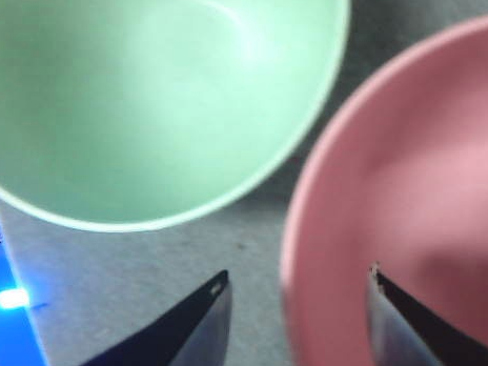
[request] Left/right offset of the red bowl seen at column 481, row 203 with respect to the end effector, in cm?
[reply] Should be 7.7 centimeters right.
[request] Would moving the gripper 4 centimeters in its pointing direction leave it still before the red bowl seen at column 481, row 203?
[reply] yes
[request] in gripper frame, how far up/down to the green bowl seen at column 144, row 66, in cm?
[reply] The gripper should go 4.6 centimeters up.
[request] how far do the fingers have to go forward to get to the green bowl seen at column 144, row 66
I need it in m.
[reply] The green bowl seen at column 144, row 66 is 0.116 meters ahead.
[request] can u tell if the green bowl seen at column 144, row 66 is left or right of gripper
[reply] For the green bowl seen at column 144, row 66, it's left.
